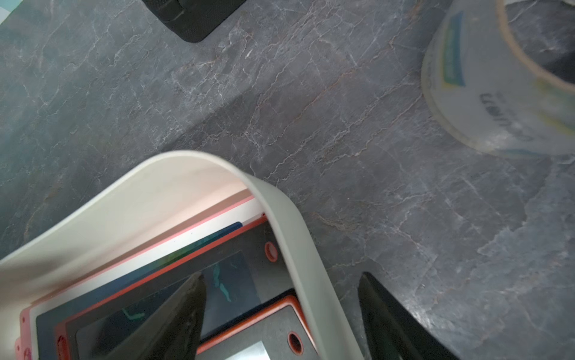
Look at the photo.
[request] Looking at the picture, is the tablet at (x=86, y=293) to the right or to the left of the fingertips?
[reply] Left.
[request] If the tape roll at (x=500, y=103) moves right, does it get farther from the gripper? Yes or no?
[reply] Yes.
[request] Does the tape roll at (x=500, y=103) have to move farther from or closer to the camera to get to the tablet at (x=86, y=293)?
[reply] Farther.
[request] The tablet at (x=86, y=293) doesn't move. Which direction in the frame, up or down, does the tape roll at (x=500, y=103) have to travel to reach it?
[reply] Down.
